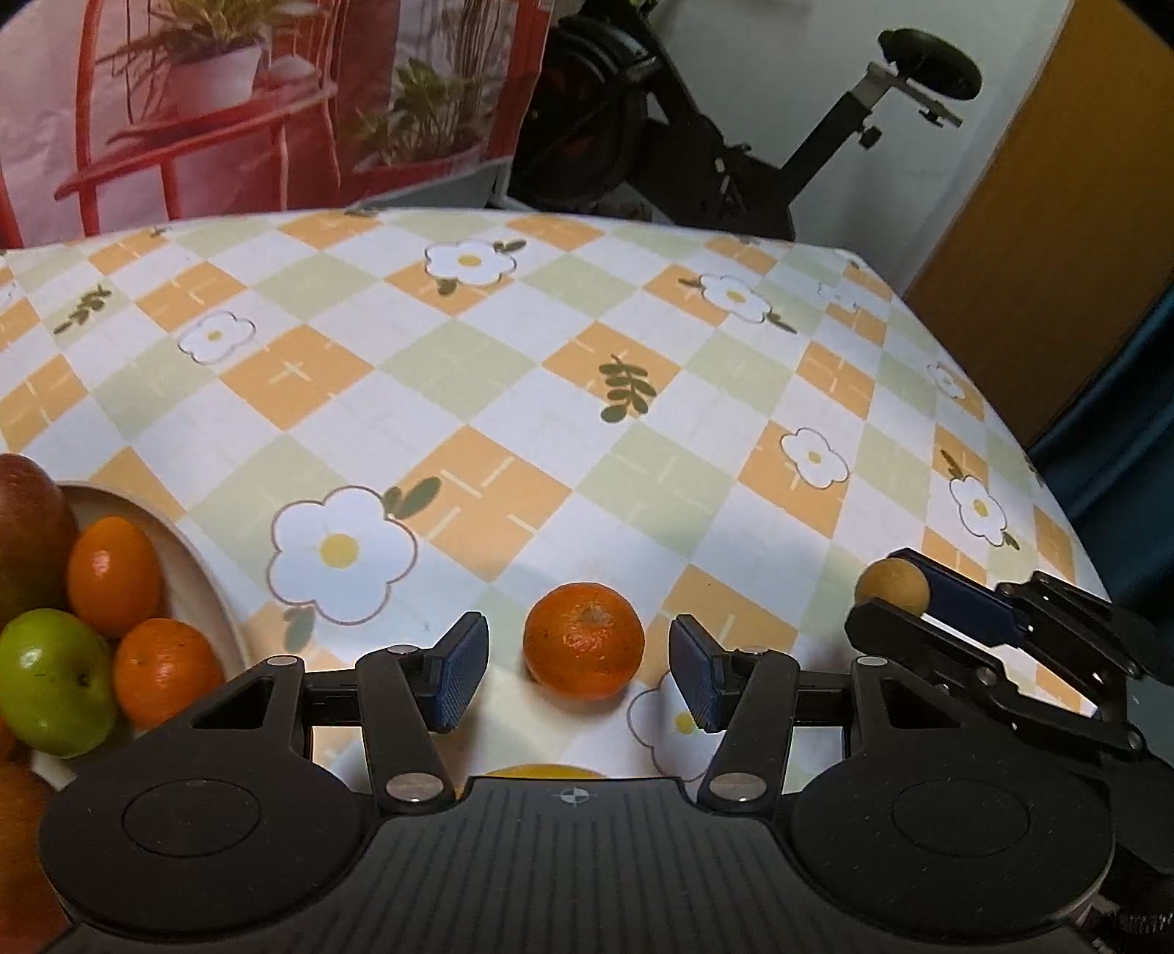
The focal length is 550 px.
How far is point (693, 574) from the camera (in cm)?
21.5
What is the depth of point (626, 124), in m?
1.001
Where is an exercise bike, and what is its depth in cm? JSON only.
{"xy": [734, 162], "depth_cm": 84.4}
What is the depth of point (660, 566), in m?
0.214
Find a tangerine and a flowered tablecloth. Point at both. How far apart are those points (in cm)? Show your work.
Tangerine: at (584, 639), depth: about 15.7 cm
Flowered tablecloth: at (514, 412), depth: about 24.3 cm
Difference across the image: about 8.5 cm
Depth difference = 24.3 - 15.7 = 8.6 cm
Straight-line distance = sqrt(difference across the image^2 + depth difference^2) = sqrt(8.5^2 + 8.6^2) = 12.1 cm
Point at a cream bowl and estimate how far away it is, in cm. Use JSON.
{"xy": [188, 558], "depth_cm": 14.1}
